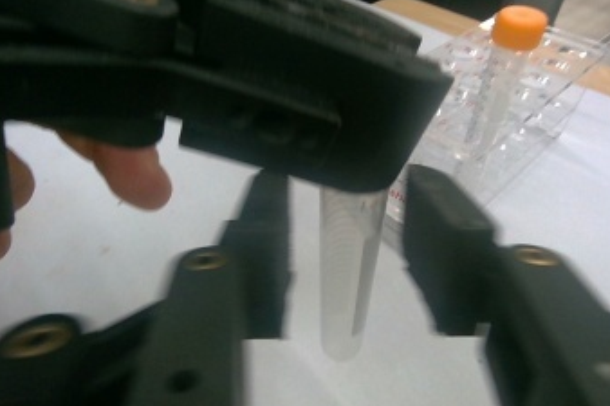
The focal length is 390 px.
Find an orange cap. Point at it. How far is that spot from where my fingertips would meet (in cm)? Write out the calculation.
Where the fingertips would meet: pixel (350, 225), depth: about 11.2 cm
Orange cap: pixel (520, 20), depth: about 16.4 cm
Forward = object depth - fingertip depth = 16.4 - 11.2 = 5.2 cm
Right of the fingertips: about 7.6 cm
Down from the fingertips: about -8.3 cm
Straight-line distance = sqrt(forward^2 + right^2 + down^2) = sqrt(5.2^2 + 7.6^2 + (-8.3)^2) = 12.4 cm
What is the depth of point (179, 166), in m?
0.284
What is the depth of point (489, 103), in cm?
19.4
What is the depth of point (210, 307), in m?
0.059
